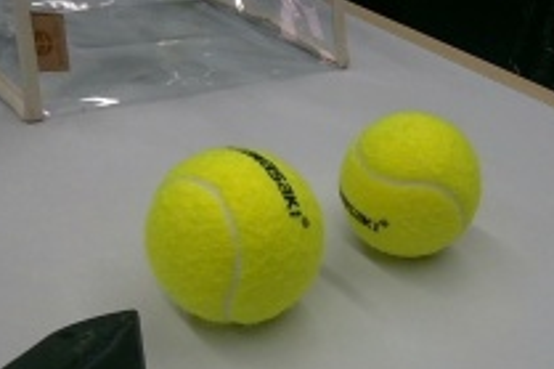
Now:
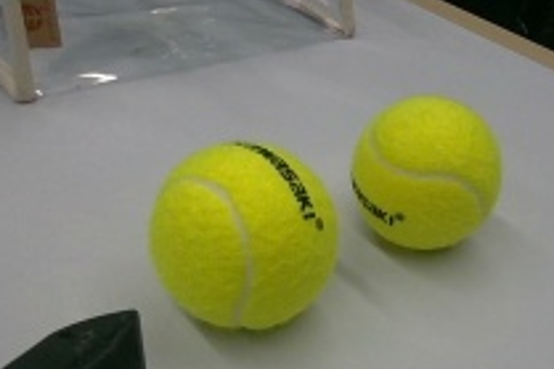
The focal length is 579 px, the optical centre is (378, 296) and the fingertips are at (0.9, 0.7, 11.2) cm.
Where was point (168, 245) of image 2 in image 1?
[162, 239]
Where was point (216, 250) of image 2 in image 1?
[206, 243]
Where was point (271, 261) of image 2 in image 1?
[259, 254]
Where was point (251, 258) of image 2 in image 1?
[240, 250]
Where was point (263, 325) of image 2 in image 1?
[252, 319]
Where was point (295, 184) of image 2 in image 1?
[282, 184]
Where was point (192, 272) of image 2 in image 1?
[184, 264]
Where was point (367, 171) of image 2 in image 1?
[353, 179]
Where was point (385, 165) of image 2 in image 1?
[370, 174]
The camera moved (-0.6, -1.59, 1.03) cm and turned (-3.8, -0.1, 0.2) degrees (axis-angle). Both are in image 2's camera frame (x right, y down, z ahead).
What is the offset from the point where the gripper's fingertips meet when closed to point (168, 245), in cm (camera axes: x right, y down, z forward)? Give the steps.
In image 1: (162, 239)
Lens distortion: small
With the camera's turn undone = (162, 239) rotated by (3.8, 0.1, -0.2) degrees = (161, 201)
Shift in y = 201 - 245 = -44 px
Pixels from centre = 201 - 296 = -95 px
Depth = (focal length · move down - pixels from centre · move ahead) / shift = (579 · (-1.59) - (-95) · 1.03) / (-44) = (-920.61 - (-97.85)) / (-44) = -822.76 / (-44) = 18.7 cm
Right of the camera = (x - centre x) · depth / focal length = (168 - 378) · 18.7 / 579 = -6.8 cm
Down from the camera = (y - centre y) · depth / focal length = (245 - 296) · 18.7 / 579 = -1.6 cm
From the fingertips = (right, down, depth) - fingertips = (-6.8, -1.6, 18.7) - (0.9, 0.7, 11.2) = (-7.7, -2.3, 7.5) cm
Would closing now pinch that exact spot? no
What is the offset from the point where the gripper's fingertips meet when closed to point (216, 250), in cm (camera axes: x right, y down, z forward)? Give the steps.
In image 1: (206, 243)
Lens distortion: small
With the camera's turn undone = (206, 243) rotated by (3.8, 0.1, -0.2) degrees = (205, 205)
Shift in y = 205 - 250 = -45 px
Pixels from centre = 205 - 296 = -91 px
Depth = (focal length · move down - pixels from centre · move ahead) / shift = (579 · (-1.59) - (-91) · 1.03) / (-45) = (-920.61 - (-93.73)) / (-45) = -826.88 / (-45) = 18.4 cm
Right of the camera = (x - centre x) · depth / focal length = (216 - 378) · 18.4 / 579 = -5.1 cm
Down from the camera = (y - centre y) · depth / focal length = (250 - 296) · 18.4 / 579 = -1.5 cm
From the fingertips = (right, down, depth) - fingertips = (-5.1, -1.5, 18.4) - (0.9, 0.7, 11.2) = (-6.0, -2.2, 7.2) cm
Would closing now pinch that exact spot? no
